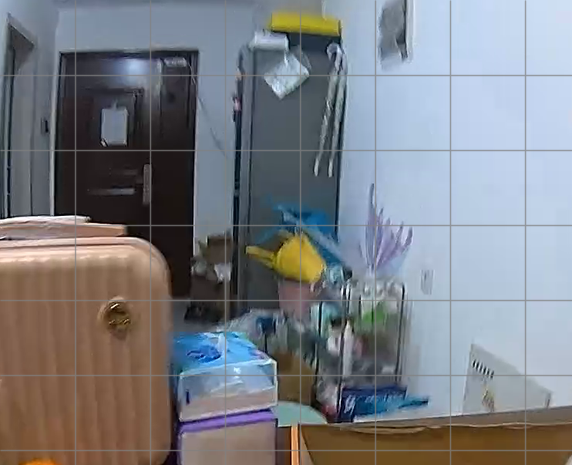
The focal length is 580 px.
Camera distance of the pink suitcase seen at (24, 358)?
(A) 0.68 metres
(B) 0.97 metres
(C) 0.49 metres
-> C
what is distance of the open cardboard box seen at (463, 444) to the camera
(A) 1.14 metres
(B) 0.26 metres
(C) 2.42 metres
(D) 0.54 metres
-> D
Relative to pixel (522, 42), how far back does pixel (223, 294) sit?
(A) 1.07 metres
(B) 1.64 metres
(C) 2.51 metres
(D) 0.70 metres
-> C
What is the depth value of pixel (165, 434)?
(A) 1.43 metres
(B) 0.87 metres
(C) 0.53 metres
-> C
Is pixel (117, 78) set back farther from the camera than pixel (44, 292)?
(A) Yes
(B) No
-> A
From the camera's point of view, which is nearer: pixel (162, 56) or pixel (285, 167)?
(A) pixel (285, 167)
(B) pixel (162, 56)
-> A
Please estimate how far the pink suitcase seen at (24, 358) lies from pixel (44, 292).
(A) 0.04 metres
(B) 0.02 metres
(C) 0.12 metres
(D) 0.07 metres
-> D
